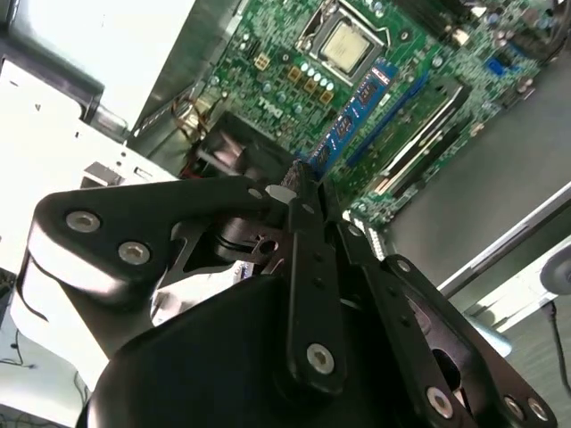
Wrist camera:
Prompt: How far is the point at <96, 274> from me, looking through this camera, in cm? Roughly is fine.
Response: It's about 7 centimeters away.

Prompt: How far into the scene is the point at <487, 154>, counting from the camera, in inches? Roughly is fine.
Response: Close to 13 inches.

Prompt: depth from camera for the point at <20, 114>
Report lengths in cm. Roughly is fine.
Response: That's 20 centimeters.

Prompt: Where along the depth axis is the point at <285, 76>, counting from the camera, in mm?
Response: 329 millimeters from the camera.

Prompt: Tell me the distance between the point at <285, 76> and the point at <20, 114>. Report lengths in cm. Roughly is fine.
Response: It's about 21 centimeters.

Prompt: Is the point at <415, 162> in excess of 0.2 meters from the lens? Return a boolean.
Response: true

